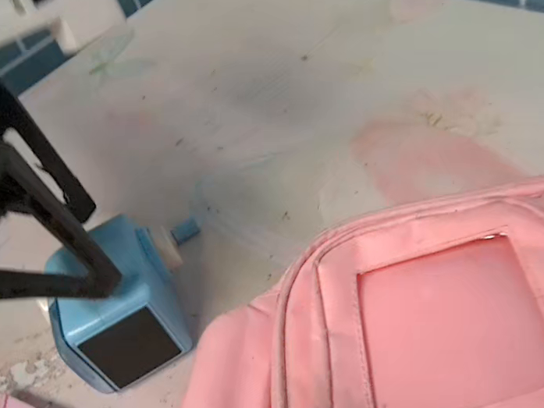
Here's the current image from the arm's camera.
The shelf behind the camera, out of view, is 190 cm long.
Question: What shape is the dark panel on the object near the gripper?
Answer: Roughly square

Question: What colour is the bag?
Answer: Light pink

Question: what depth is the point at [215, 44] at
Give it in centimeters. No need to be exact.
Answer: 58

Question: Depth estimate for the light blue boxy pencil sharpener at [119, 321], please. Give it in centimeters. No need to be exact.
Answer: 27

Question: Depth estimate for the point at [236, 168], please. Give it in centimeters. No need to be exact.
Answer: 42

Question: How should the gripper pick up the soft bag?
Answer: Pinch a fold of its fabric or a strap firmly and lift slowly, since the soft material can sag.

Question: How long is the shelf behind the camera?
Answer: The shelf behind the camera is 190 cm long.

